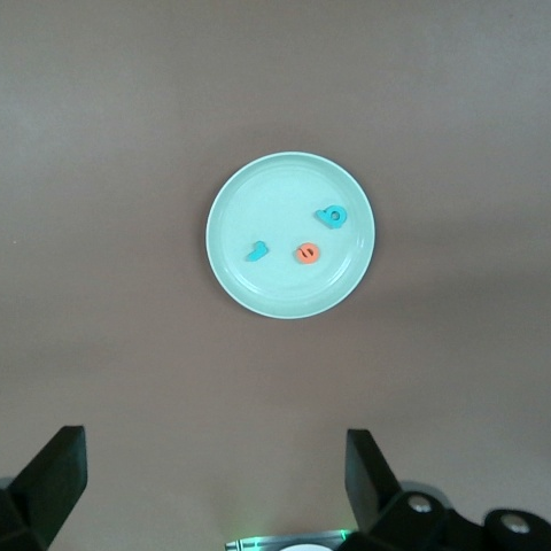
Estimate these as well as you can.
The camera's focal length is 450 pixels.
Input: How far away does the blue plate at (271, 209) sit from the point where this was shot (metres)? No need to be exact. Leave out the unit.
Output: 0.53
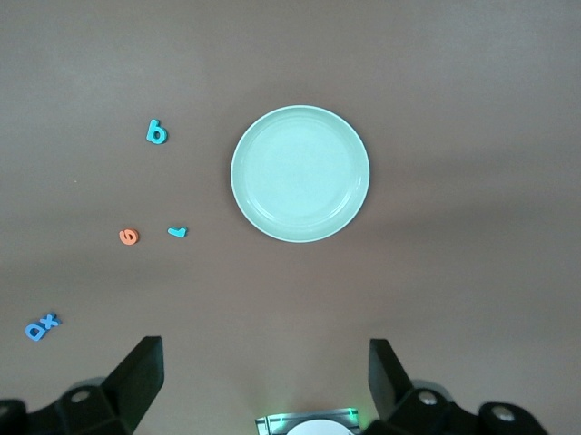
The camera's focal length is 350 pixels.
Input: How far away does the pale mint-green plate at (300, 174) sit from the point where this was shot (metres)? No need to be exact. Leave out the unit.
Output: 0.52
